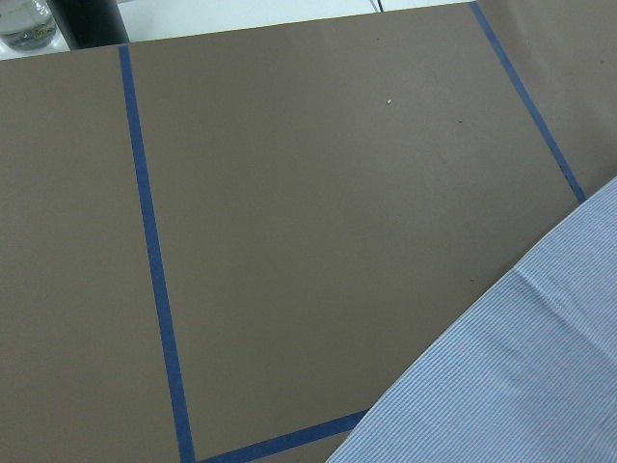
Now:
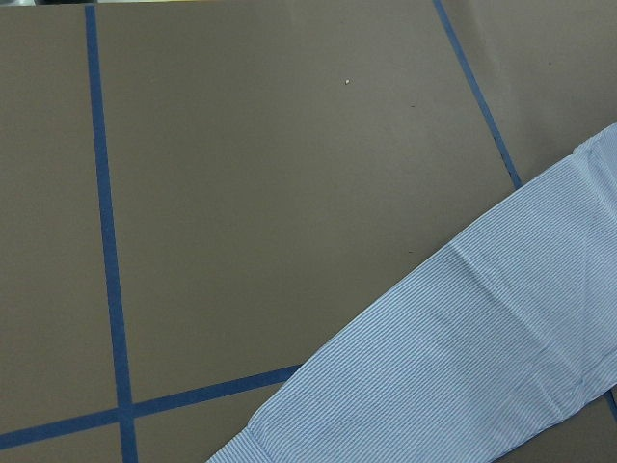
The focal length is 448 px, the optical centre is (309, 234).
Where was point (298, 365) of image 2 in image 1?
[365, 410]
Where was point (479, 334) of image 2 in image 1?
[555, 366]
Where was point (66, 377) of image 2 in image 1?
[126, 436]
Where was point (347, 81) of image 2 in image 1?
[389, 101]
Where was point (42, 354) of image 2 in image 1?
[102, 413]
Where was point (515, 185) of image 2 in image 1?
[578, 199]
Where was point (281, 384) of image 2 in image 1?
[347, 433]
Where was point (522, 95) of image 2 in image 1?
[576, 99]
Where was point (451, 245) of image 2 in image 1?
[516, 270]
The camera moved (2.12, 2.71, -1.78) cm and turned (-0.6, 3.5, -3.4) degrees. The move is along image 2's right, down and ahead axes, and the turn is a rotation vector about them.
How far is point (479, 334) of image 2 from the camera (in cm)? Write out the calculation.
In image 1: (555, 366)
Lens distortion: small
Corrected for the turn = (555, 366) rotated by (0.6, -3.5, 3.4) degrees = (512, 370)
Parallax in y = 370 − 334 = 36 px
Pixels from centre = 370 − 234 = 136 px
Depth = (focal length × move down − pixels from centre × move ahead) ÷ parallax = (448 × 2.71 − 136 × (-1.78)) ÷ 36 = (1214.08 − (-242.08)) ÷ 36 = 1456.16 ÷ 36 = 40.4 cm
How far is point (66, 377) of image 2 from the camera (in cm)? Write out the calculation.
In image 1: (126, 436)
Lens distortion: small
Corrected for the turn = (126, 436) rotated by (0.6, -3.5, 3.4) degrees = (82, 424)
Parallax in y = 424 − 377 = 47 px
Pixels from centre = 424 − 234 = 190 px
Depth = (focal length × move down − pixels from centre × move ahead) ÷ parallax = (448 × 2.71 − 190 × (-1.78)) ÷ 47 = (1214.08 − (-338.2)) ÷ 47 = 1552.28 ÷ 47 = 33.0 cm
